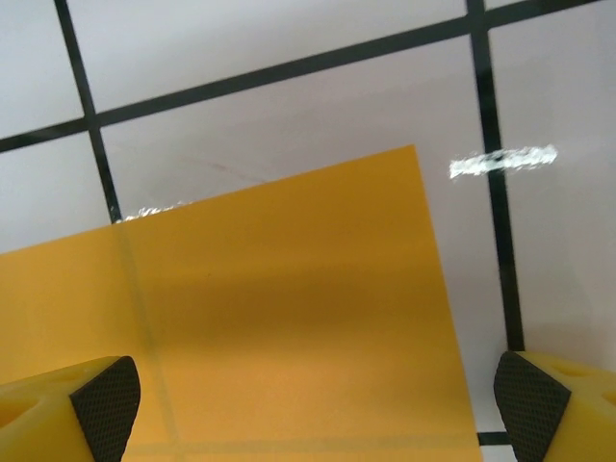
| range to the spot at x=115, y=377 | 85 mm |
| the spot at x=463, y=90 distance from viewpoint | 84 mm |
| depth of the spot at x=137, y=340 | 113 mm |
| depth of the spot at x=543, y=332 | 90 mm |
